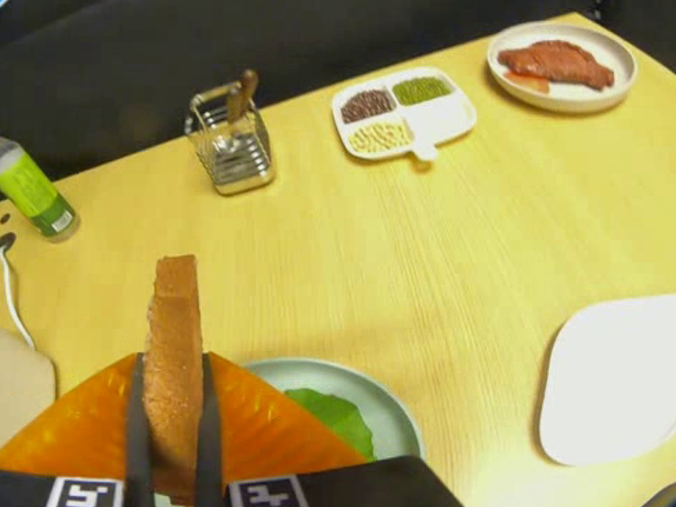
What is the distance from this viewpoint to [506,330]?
12.91 inches

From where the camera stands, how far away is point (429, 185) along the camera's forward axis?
0.45m

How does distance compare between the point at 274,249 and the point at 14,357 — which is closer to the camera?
the point at 14,357

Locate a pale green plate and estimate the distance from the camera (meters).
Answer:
(389, 412), 0.289 meters

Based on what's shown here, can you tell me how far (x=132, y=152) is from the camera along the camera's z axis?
2.207 ft

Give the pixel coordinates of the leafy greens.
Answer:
(332,419)

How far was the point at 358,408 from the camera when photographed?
0.30 meters

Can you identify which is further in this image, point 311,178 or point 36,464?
point 311,178

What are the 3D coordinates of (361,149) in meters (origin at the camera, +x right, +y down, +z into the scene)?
(0.029, -0.127, 0.486)

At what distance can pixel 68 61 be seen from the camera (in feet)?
1.69

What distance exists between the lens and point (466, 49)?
0.61 metres

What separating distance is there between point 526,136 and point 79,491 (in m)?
0.51

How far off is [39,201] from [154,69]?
0.28 metres

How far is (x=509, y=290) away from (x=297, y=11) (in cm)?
50.2

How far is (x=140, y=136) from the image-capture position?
0.65 m

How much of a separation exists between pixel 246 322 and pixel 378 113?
31.9 centimetres

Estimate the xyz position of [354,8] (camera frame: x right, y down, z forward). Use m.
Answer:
(0.051, -0.395, 0.573)

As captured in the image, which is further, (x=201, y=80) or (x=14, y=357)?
(x=201, y=80)

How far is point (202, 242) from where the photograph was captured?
463 millimetres

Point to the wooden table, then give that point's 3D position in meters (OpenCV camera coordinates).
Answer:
(458, 246), at (0.107, -0.003, 0.391)
